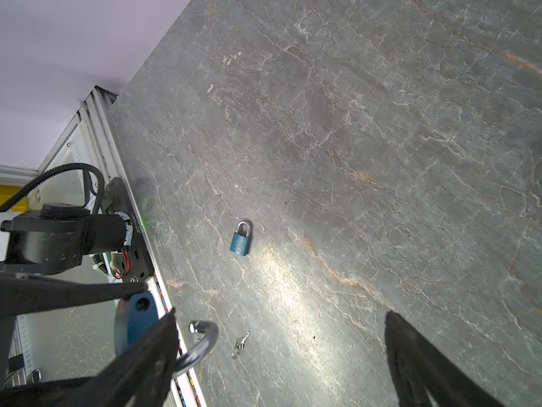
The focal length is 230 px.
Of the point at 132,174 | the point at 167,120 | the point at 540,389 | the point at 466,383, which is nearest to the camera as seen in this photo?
the point at 466,383

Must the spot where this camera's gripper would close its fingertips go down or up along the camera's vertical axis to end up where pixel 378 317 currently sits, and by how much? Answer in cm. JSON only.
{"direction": "down", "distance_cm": 6.7}

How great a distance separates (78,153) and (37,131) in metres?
0.119

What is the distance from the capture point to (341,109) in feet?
0.894

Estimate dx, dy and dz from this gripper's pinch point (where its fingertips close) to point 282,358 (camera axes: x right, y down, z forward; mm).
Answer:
(12, 135, 197)

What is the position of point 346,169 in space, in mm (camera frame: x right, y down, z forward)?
(91, -38, 267)

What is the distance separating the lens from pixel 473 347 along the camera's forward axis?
0.208 meters

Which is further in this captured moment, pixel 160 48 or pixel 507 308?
pixel 160 48

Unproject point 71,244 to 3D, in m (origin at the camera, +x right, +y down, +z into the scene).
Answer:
(-0.271, 0.052, 0.325)

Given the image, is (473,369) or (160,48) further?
(160,48)

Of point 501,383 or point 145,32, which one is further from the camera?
point 145,32

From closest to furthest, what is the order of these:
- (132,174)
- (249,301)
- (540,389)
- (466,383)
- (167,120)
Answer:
1. (466,383)
2. (540,389)
3. (249,301)
4. (167,120)
5. (132,174)

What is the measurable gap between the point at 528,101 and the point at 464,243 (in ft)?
0.439

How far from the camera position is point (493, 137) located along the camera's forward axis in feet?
0.677

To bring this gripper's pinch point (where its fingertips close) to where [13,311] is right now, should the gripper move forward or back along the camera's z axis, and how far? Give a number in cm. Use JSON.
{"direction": "forward", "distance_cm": 2.4}

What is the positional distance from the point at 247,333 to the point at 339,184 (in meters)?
0.224

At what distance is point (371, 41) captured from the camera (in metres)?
0.260

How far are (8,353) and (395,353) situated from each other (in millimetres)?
930

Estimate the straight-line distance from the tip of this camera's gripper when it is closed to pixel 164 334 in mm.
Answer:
43

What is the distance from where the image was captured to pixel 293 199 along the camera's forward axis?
29.6 centimetres

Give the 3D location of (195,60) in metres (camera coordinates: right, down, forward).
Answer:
(-0.128, -0.229, 0.390)

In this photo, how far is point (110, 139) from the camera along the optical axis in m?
0.487

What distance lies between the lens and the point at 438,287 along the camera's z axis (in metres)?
0.222

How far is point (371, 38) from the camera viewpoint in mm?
261

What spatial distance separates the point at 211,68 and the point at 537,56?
39.2cm

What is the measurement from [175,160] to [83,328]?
1.253 feet

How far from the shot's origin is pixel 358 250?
25.7 centimetres
